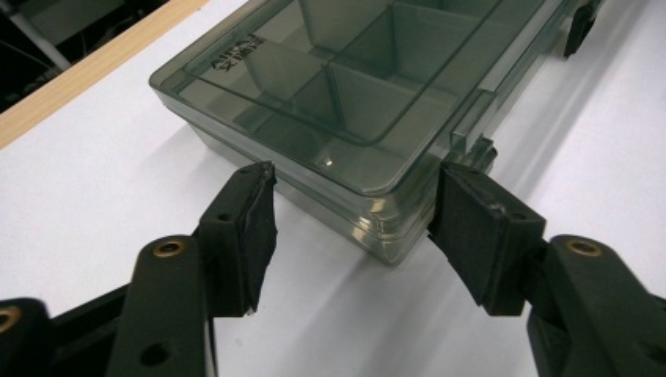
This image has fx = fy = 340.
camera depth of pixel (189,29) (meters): 0.271
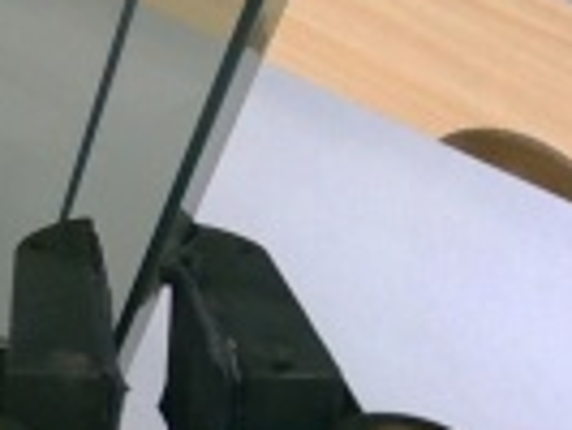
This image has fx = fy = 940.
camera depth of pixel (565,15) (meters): 0.300
